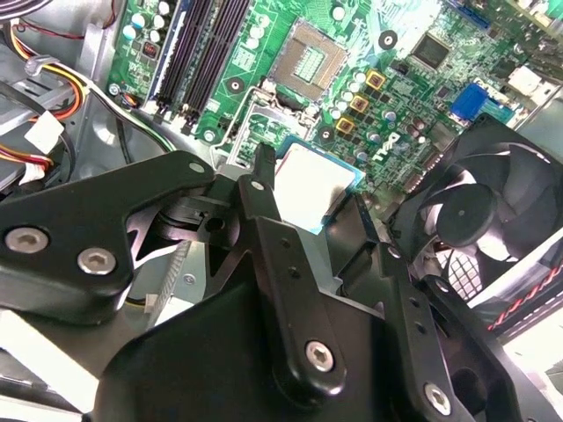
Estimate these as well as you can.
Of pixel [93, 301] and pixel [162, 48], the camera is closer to pixel [93, 301].
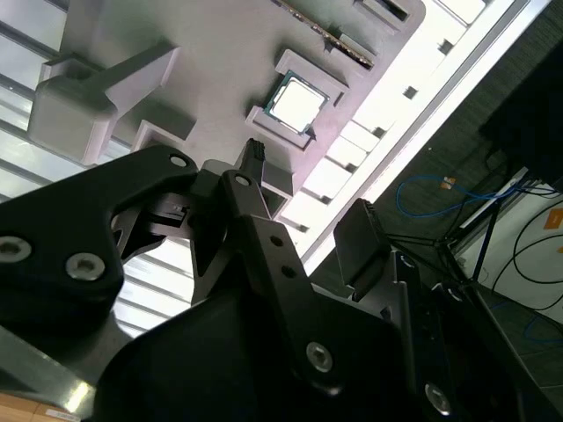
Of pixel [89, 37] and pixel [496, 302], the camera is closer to pixel [89, 37].
